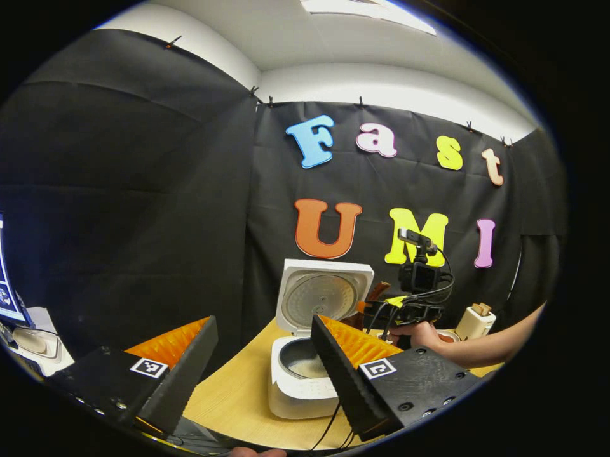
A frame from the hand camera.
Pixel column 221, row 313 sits 851 millimetres from the camera.
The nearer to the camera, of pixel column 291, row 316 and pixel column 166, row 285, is pixel column 291, row 316.
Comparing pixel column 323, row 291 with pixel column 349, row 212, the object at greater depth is pixel column 349, row 212.
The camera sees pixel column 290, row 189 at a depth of 1054 millimetres.
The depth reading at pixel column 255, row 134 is 1068 millimetres.
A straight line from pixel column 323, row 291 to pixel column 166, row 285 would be 596 millimetres long.
